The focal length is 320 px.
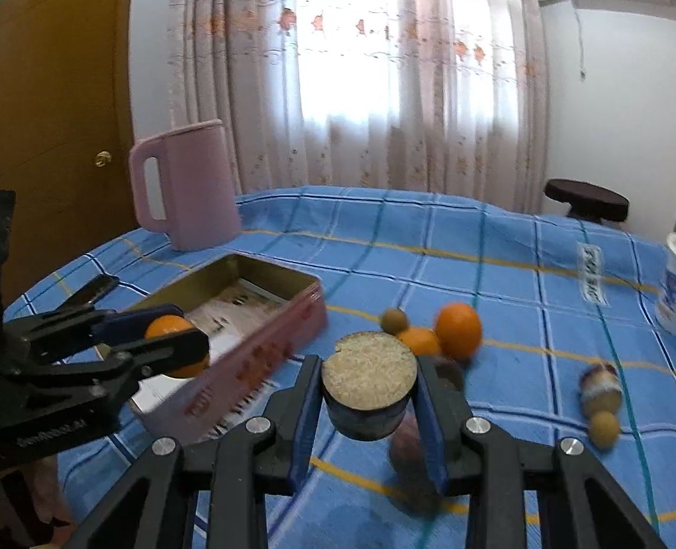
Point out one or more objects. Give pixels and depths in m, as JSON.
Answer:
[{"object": "phone", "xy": [95, 289], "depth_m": 0.400}, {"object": "tin", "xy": [277, 339], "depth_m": 0.252}]

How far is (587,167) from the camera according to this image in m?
1.743

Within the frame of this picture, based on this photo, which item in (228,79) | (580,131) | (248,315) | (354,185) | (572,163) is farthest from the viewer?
(572,163)

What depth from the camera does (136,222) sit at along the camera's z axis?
1057 millimetres

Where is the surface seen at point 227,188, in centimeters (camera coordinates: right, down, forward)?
(-19.5, -15.1, 52.6)

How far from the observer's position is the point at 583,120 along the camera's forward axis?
163.0 centimetres

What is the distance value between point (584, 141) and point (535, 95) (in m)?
0.509

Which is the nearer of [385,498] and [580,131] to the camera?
[385,498]

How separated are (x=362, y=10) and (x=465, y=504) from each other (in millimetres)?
1560

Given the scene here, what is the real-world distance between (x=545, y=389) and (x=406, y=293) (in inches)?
7.18

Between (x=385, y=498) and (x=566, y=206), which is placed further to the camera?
(x=566, y=206)

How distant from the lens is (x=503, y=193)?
1.894 meters

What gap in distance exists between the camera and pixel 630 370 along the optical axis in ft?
0.614

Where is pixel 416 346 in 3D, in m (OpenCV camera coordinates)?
(0.058, 0.053, 0.229)

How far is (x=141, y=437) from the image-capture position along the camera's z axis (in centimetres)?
19.2

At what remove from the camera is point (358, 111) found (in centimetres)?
124.4

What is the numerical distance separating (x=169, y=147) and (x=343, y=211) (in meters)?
0.312

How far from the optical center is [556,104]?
1756mm
